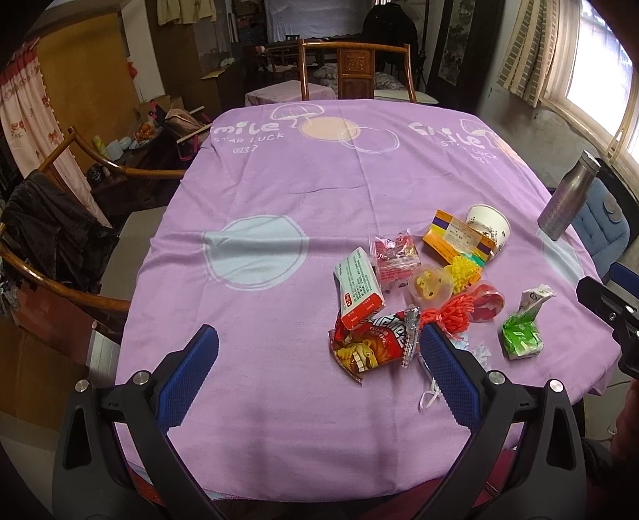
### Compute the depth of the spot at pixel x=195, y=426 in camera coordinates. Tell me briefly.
Approximately 0.200 m.

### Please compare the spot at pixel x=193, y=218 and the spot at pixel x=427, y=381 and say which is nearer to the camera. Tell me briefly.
The spot at pixel x=427, y=381 sits closer.

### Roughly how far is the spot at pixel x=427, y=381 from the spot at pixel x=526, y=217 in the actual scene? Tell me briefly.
0.403 m

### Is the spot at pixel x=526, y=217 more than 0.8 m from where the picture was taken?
nope

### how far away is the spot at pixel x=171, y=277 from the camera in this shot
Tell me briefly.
The depth is 0.315 m.

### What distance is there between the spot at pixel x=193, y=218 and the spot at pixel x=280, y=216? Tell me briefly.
Approximately 0.158 m.

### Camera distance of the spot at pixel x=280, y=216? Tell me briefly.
About 0.385 m from the camera.

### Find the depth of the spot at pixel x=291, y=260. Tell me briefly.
About 0.337 m from the camera.

